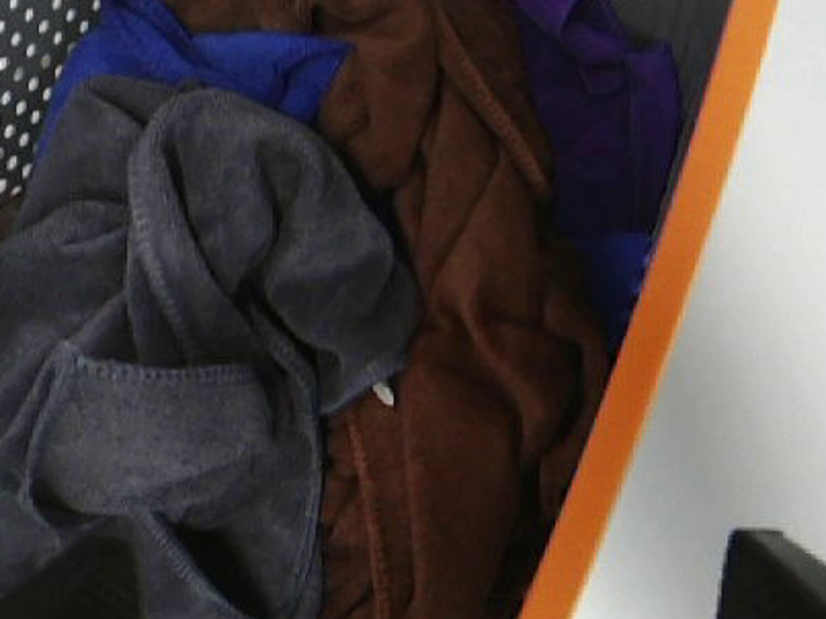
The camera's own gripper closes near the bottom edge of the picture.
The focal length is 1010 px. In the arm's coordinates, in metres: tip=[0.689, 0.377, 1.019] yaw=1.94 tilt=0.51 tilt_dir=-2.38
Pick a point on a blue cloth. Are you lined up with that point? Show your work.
Blue cloth: at (154, 37)
Going straight down, the gripper lands at: (549, 506)
Error right in the image ≈ -0.144 m
Error up in the image ≈ 0.168 m
Image right, in the arm's axes = (cos(yaw), sin(yaw)) = (cos(1.94), sin(1.94)) = (-0.361, 0.933)
Image up, in the arm's axes = (-sin(yaw), cos(yaw)) = (-0.933, -0.361)
Move = error right × image right + error up × image up = -0.144 × (-0.361, 0.933) + 0.168 × (-0.933, -0.361) = (-0.105, -0.195) m
Target = tip + move = (0.689, 0.377) + (-0.105, -0.195) = (0.584, 0.182) m
Distance to move = √((-0.105)² + (-0.195)²) = 0.221 m
Lined up (within 0.02 m)? 0.221 ≥ 0.02, so no
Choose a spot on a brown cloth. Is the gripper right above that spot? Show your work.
Brown cloth: at (460, 306)
Going straight down, the gripper lands at: (549, 506)
Error right in the image ≈ -0.028 m
Error up in the image ≈ 0.066 m
Image right, in the arm's axes = (cos(yaw), sin(yaw)) = (cos(1.94), sin(1.94)) = (-0.361, 0.933)
Image up, in the arm's axes = (-sin(yaw), cos(yaw)) = (-0.933, -0.361)
Move = error right × image right + error up × image up = -0.028 × (-0.361, 0.933) + 0.066 × (-0.933, -0.361) = (-0.051, -0.050) m
Target = tip + move = (0.689, 0.377) + (-0.051, -0.050) = (0.638, 0.327) m
Distance to move = √((-0.051)² + (-0.050)²) = 0.071 m
Lined up (within 0.02 m)? 0.071 ≥ 0.02, so no
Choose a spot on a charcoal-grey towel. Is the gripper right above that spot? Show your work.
Charcoal-grey towel: at (162, 345)
Going straight down, the gripper lands at: (549, 506)
Error right in the image ≈ -0.127 m
Error up in the image ≈ 0.052 m
Image right, in the arm's axes = (cos(yaw), sin(yaw)) = (cos(1.94), sin(1.94)) = (-0.361, 0.933)
Image up, in the arm's axes = (-sin(yaw), cos(yaw)) = (-0.933, -0.361)
Move = error right × image right + error up × image up = -0.127 × (-0.361, 0.933) + 0.052 × (-0.933, -0.361) = (-0.003, -0.137) m
Target = tip + move = (0.689, 0.377) + (-0.003, -0.137) = (0.686, 0.240) m
Distance to move = √((-0.003)² + (-0.137)²) = 0.137 m
Lined up (within 0.02 m)? 0.137 ≥ 0.02, so no
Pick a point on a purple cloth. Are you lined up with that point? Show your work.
Purple cloth: at (603, 97)
Going straight down, the gripper lands at: (549, 506)
Error right in the image ≈ 0.017 m
Error up in the image ≈ 0.155 m
Image right, in the arm's axes = (cos(yaw), sin(yaw)) = (cos(1.94), sin(1.94)) = (-0.361, 0.933)
Image up, in the arm's axes = (-sin(yaw), cos(yaw)) = (-0.933, -0.361)
Move = error right × image right + error up × image up = 0.017 × (-0.361, 0.933) + 0.155 × (-0.933, -0.361) = (-0.151, -0.040) m
Target = tip + move = (0.689, 0.377) + (-0.151, -0.040) = (0.538, 0.337) m
Distance to move = √((-0.151)² + (-0.040)²) = 0.156 m
Lined up (within 0.02 m)? 0.156 ≥ 0.02, so no
